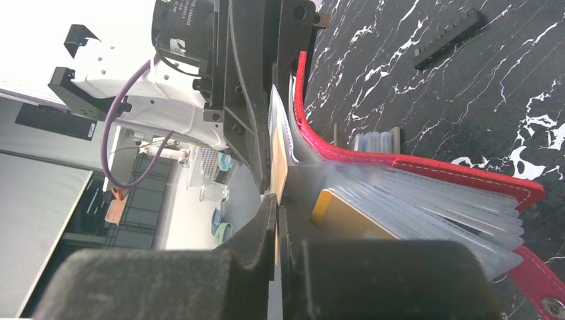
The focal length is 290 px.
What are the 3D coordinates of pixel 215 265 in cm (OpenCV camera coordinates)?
(-0.8, 1.2, 3.3)

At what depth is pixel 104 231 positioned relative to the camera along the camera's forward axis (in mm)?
2513

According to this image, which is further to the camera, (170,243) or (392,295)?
(170,243)

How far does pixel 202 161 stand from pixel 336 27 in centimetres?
80.9

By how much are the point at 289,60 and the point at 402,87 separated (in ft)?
0.770

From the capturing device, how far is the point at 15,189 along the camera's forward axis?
8.343 ft

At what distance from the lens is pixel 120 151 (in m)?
1.072

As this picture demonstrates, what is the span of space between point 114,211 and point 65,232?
1.653 feet

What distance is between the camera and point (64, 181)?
2728mm

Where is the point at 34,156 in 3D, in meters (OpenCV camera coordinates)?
(-2.375, -0.063, 2.734)

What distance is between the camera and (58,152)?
2.829 metres

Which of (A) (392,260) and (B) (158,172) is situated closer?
(A) (392,260)

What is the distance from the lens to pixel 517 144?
22.6cm

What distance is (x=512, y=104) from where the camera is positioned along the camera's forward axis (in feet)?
0.775

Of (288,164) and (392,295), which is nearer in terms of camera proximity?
(392,295)

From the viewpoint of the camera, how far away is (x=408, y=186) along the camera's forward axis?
123 millimetres

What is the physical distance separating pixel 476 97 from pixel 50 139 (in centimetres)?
363.1

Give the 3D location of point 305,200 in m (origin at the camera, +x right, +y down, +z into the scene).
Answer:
(0.011, 0.018, 0.138)

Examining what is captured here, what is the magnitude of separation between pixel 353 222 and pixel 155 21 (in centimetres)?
23.3

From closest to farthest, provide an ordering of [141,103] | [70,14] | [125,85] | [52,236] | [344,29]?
[125,85], [141,103], [344,29], [70,14], [52,236]

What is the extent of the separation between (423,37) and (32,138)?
11.870 feet

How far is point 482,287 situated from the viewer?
0.031 m

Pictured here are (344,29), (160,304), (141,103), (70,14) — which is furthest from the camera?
(70,14)
